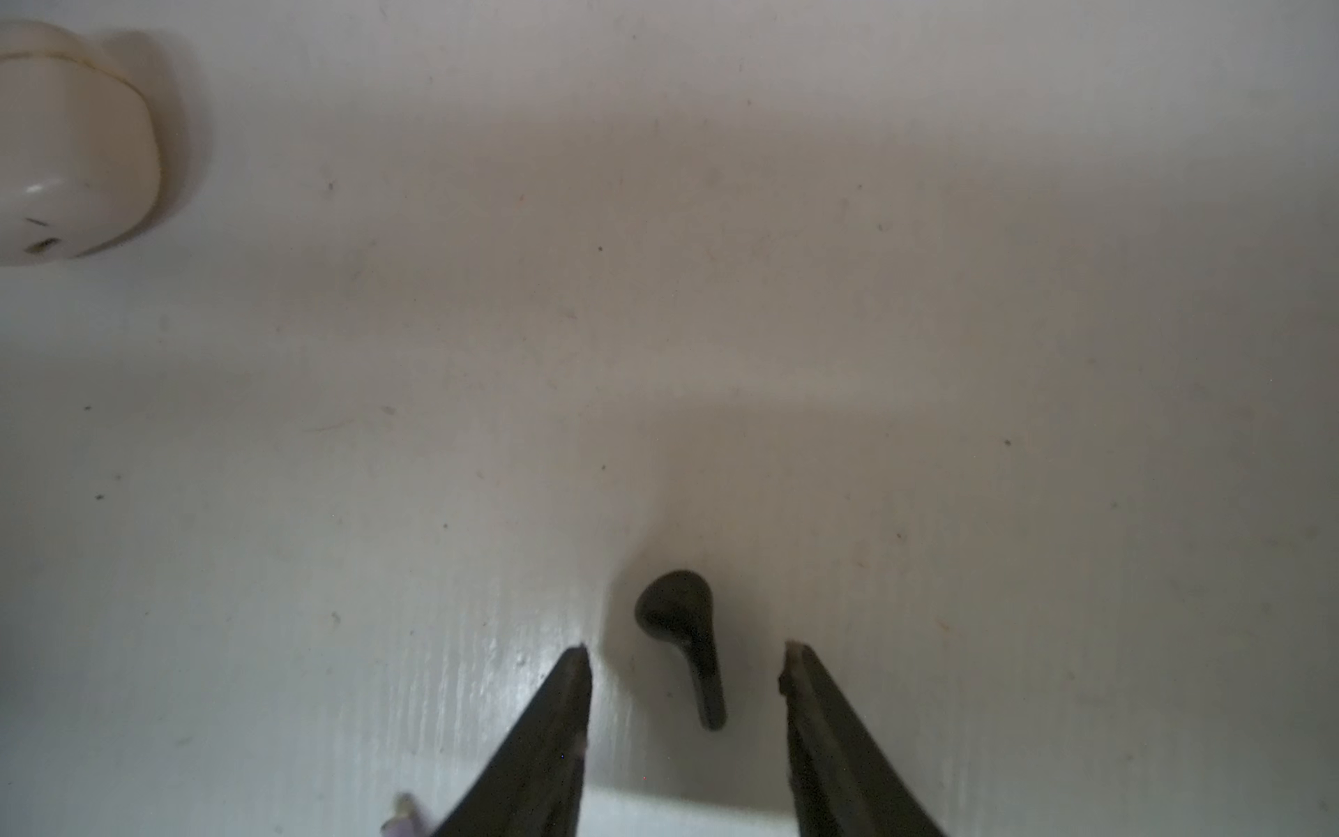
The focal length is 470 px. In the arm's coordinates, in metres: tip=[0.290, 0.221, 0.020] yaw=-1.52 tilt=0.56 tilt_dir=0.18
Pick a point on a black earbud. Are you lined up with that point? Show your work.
Black earbud: at (676, 600)
Going straight down, the gripper lands at: (682, 666)
Error right in the image ≈ 0.000 m
Error up in the image ≈ 0.013 m
Image right, in the arm's axes = (cos(yaw), sin(yaw)) = (cos(-1.52), sin(-1.52)) = (0.051, -0.999)
Image up, in the arm's axes = (-sin(yaw), cos(yaw)) = (0.999, 0.051)
Move = error right × image right + error up × image up = 0.000 × (0.051, -0.999) + 0.013 × (0.999, 0.051) = (0.013, 0.001) m
Goal = tip + move = (0.290, 0.221) + (0.013, 0.001) = (0.303, 0.222) m
Length of the move = √(0.013² + 0.001²) = 0.013 m
Lined up (within 0.02 m)? 0.013 < 0.02, so yes
